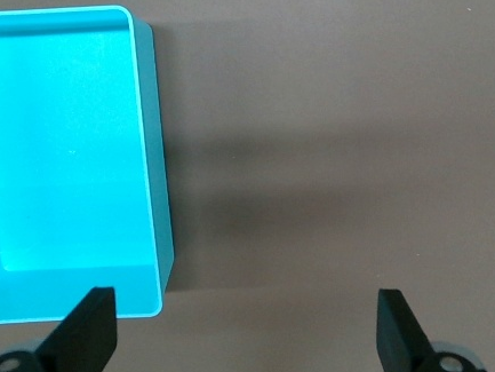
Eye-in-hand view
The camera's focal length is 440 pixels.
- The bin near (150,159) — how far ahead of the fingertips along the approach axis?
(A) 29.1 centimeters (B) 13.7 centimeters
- A
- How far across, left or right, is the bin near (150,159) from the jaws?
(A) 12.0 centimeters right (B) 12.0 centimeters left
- B
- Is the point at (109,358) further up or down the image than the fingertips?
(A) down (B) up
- A
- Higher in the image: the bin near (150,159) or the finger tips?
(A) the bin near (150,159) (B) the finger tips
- A
